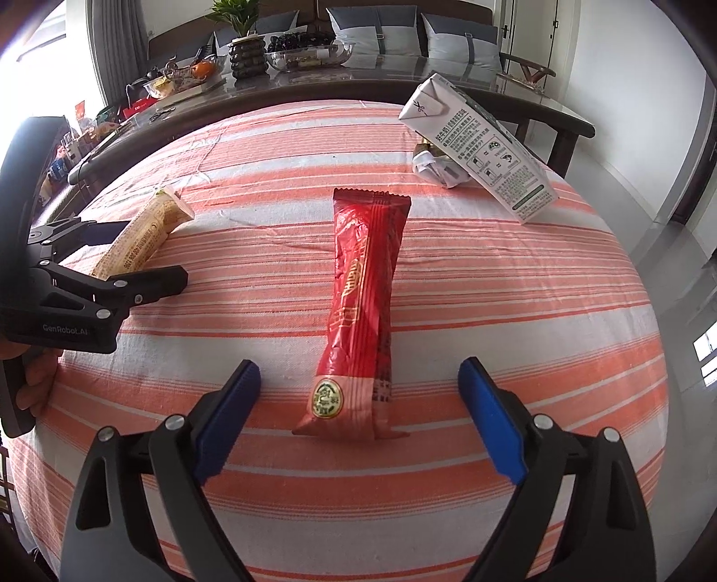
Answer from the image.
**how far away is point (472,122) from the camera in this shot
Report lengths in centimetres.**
About 13.4 cm.

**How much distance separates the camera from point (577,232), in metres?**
About 0.178 m.

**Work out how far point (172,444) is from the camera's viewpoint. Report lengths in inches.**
About 2.2 in.

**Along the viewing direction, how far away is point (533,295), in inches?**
About 5.5 in.

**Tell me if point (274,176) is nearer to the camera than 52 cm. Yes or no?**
Yes.

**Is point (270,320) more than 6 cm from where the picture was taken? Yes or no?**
Yes.

